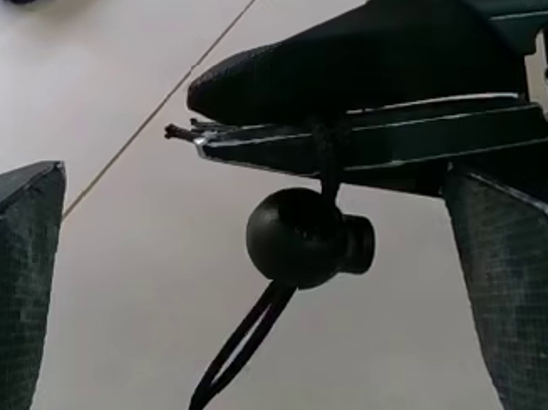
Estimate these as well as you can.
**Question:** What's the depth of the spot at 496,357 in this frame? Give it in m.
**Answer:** ~0.090 m.

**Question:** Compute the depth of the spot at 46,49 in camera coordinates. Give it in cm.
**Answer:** ~36.4 cm.

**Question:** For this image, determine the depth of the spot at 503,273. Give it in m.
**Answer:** ~0.087 m.

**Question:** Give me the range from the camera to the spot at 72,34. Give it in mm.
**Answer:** ~381 mm.

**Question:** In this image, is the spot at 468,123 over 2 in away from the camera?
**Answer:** Yep.

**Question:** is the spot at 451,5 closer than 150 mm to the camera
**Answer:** Yep.

